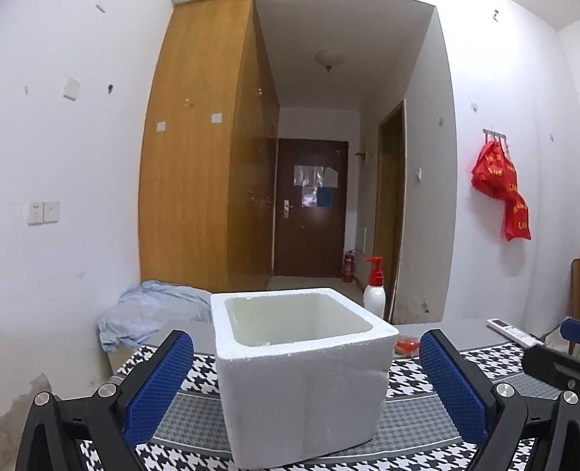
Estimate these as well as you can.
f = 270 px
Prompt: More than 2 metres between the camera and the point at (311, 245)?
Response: Yep.

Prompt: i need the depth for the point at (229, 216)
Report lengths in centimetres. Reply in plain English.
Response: The point at (229, 216) lies at roughly 153.7 centimetres from the camera.

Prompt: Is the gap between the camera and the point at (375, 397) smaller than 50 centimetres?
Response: Yep.

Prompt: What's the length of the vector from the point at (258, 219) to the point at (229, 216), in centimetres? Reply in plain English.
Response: The point at (258, 219) and the point at (229, 216) are 110.8 centimetres apart.

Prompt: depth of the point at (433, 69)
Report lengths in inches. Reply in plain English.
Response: The depth of the point at (433, 69) is 57.2 inches.

